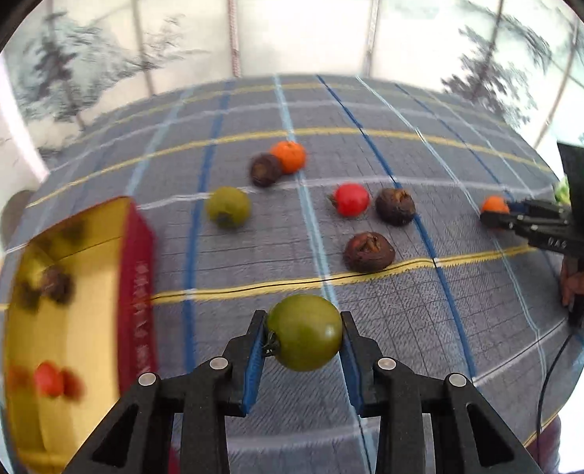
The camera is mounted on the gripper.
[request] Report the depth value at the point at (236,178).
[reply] roughly 24.9 centimetres
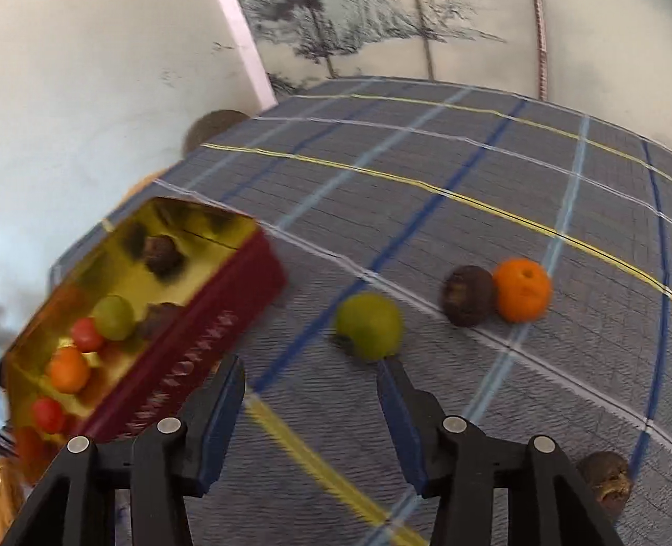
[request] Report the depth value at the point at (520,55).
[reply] roughly 57.7 centimetres
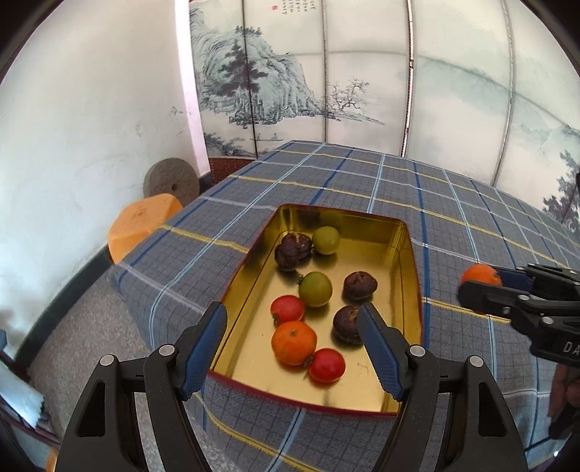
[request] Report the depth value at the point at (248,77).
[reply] roughly 107.4 centimetres
